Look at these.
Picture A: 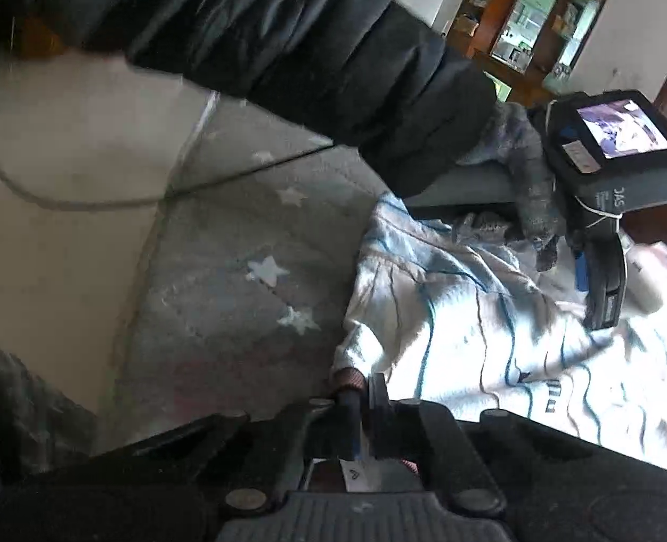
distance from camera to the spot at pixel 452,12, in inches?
Roughly 146.1 inches.
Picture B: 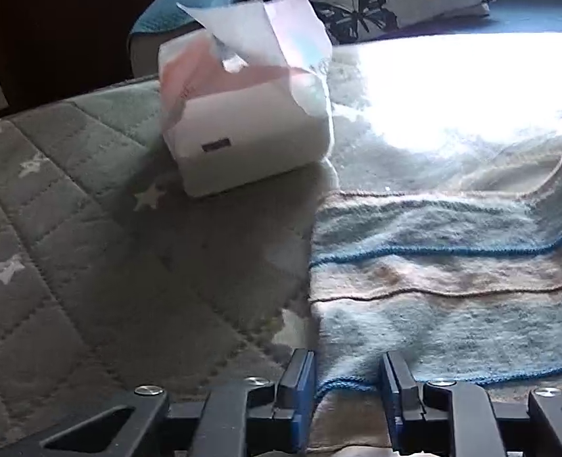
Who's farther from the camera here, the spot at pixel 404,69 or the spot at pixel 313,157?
My answer is the spot at pixel 404,69.
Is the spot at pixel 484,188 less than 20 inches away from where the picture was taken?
yep
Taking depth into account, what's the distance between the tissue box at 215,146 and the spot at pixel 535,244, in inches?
It comes to 6.6 inches.
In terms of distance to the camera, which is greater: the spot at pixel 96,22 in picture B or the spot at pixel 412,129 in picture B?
The spot at pixel 96,22 in picture B lies farther out.
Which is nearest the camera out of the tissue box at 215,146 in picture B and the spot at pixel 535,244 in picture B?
The spot at pixel 535,244 in picture B is closer to the camera.
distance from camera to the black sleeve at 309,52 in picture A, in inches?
Roughly 8.1 inches from the viewpoint.
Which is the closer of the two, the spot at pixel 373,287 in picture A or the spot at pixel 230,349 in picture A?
The spot at pixel 230,349 in picture A is nearer the lens.
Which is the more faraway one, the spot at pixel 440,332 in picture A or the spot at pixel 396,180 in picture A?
The spot at pixel 396,180 in picture A, I'd say.
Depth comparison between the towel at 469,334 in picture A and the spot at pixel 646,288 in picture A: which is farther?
The spot at pixel 646,288 in picture A is more distant.
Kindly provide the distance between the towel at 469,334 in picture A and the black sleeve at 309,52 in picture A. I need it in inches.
approx 7.5 inches
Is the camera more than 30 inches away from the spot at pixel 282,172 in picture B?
nope
